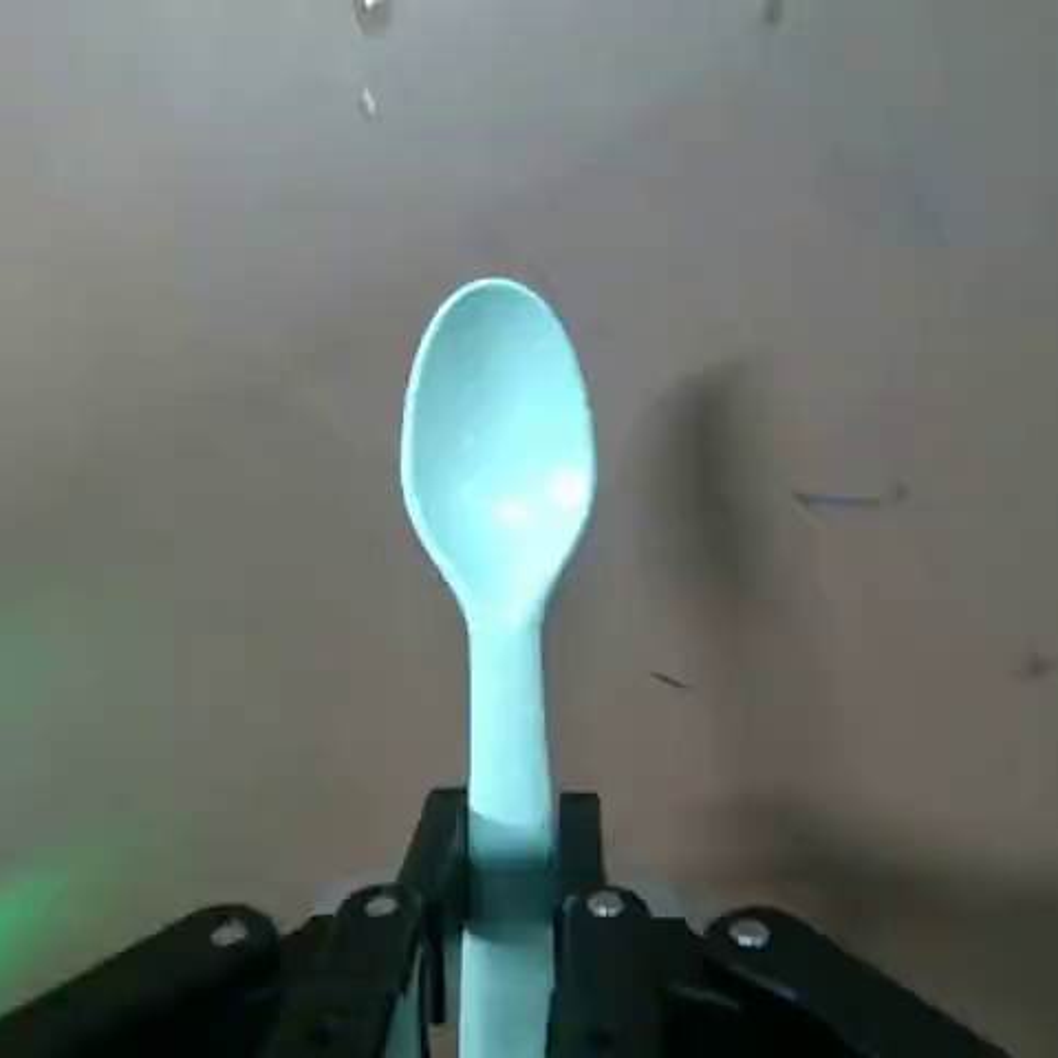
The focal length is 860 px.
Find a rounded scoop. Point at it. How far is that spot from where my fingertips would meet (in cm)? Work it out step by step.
Where the fingertips would meet: at (518, 831), depth ≈ 15.6 cm
Rounded scoop: at (497, 439), depth ≈ 14.9 cm
Ahead = object depth - fingertip depth = 14.9 - 15.6 = -0.7 cm
Right of the fingertips ≈ -0.3 cm
Down from the fingertips ≈ -7.1 cm
Distance = sqrt(ahead^2 + right^2 + down^2) = sqrt((-0.7)^2 + (-0.3)^2 + (-7.1)^2) = 7.1 cm
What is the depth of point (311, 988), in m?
0.086
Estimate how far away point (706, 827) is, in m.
0.206
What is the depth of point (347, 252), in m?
0.195
